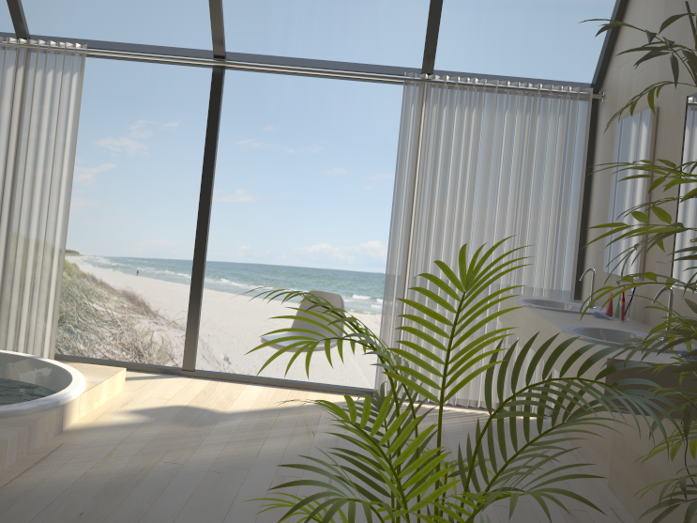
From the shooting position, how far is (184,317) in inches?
613

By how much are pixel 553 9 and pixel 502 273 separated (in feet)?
47.7

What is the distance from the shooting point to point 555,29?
1491cm

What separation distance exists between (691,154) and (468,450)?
2.40 meters

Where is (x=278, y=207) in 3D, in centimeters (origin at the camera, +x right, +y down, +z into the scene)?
(-133, -103, 1568)

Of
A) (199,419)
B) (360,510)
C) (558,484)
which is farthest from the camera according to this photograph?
(199,419)

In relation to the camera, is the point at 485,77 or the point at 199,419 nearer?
the point at 199,419

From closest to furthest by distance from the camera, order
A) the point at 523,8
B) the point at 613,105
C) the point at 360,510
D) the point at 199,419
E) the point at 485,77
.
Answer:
the point at 360,510 < the point at 199,419 < the point at 613,105 < the point at 485,77 < the point at 523,8

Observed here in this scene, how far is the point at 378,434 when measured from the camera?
1906mm

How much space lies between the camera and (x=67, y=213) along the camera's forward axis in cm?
540

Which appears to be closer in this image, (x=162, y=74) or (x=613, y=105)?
(x=613, y=105)

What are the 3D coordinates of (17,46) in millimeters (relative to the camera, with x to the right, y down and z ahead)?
(-2173, -1406, 5313)

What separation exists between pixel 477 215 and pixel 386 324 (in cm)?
91

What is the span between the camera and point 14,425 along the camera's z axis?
3595mm

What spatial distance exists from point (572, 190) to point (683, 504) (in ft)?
8.35

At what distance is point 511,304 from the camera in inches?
189

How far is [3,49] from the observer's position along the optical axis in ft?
17.6

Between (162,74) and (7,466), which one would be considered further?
(162,74)

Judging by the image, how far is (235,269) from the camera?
15668mm

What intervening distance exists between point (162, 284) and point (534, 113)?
1126cm

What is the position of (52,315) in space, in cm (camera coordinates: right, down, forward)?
(-194, 35, 545)

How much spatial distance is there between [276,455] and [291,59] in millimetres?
2648

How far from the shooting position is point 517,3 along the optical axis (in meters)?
15.1
